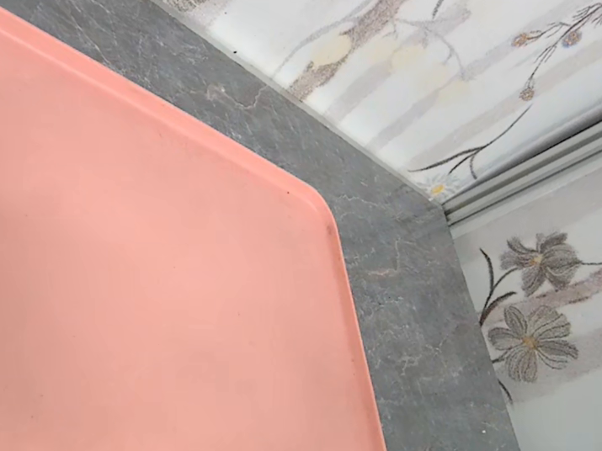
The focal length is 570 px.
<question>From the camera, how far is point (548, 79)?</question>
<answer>77.8 centimeters, roughly.</answer>
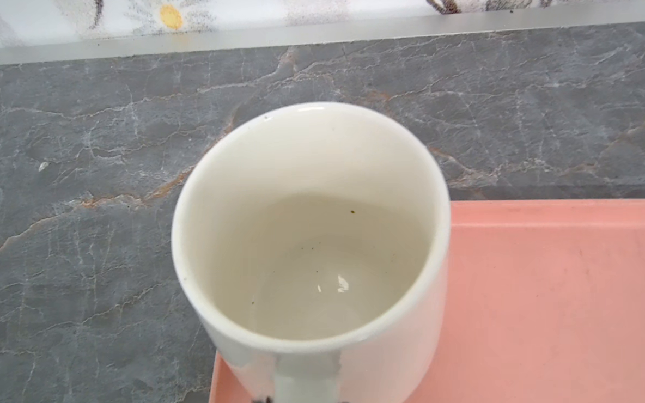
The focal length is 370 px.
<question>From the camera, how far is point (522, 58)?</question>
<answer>24.2 centimeters, roughly.</answer>
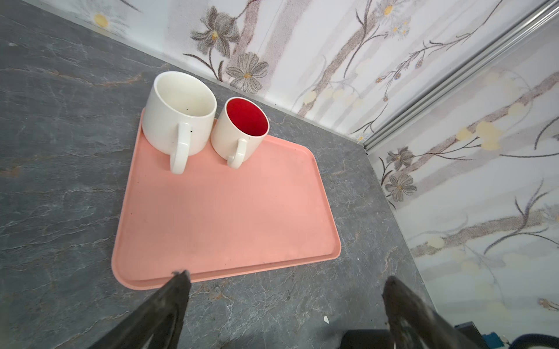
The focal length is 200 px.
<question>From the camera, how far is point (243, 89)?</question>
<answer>53.9 centimeters, roughly.</answer>
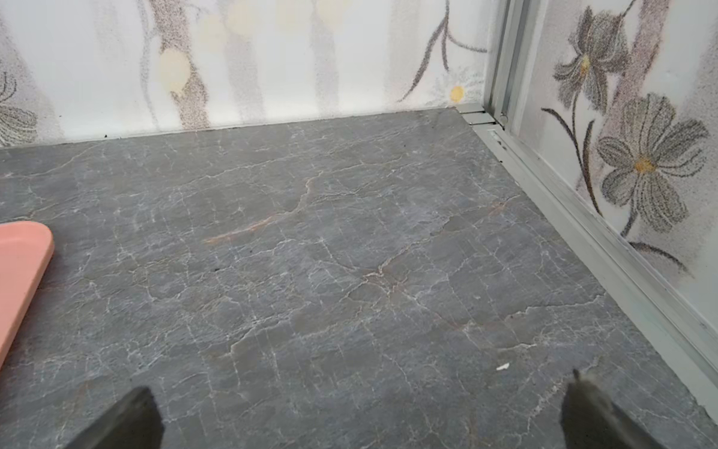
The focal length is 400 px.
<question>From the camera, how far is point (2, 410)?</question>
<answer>21.9 centimeters, roughly.</answer>
